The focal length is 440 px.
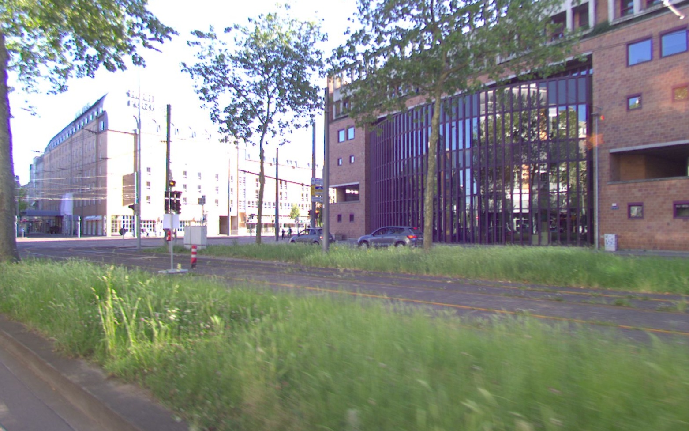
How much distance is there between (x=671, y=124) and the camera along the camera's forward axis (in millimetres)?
25632

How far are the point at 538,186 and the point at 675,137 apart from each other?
322 inches

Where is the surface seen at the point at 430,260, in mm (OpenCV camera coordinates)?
(2681, 1355, 13672)

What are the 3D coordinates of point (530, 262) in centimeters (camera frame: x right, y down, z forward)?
(490, 119, 1156)

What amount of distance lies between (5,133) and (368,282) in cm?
1141

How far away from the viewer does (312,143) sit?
42.7 meters

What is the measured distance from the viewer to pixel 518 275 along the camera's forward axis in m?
11.4

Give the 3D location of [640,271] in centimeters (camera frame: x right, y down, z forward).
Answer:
(701, 130, 1039)

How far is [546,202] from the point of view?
33171mm

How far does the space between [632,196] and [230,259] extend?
80.0 feet

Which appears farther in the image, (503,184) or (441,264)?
(503,184)

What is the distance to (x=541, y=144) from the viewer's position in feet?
102

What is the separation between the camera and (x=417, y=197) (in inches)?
1493

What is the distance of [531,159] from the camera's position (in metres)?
31.3

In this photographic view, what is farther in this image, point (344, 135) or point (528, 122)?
point (344, 135)

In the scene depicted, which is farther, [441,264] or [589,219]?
[589,219]

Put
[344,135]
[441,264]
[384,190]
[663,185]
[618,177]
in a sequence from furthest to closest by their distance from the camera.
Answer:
[344,135]
[384,190]
[618,177]
[663,185]
[441,264]

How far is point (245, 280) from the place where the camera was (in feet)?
39.0

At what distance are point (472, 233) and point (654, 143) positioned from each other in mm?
12761

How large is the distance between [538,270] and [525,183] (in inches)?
870

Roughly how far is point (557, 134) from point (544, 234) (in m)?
6.84

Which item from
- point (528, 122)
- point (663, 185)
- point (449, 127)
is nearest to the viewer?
point (663, 185)

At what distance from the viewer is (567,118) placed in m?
30.3
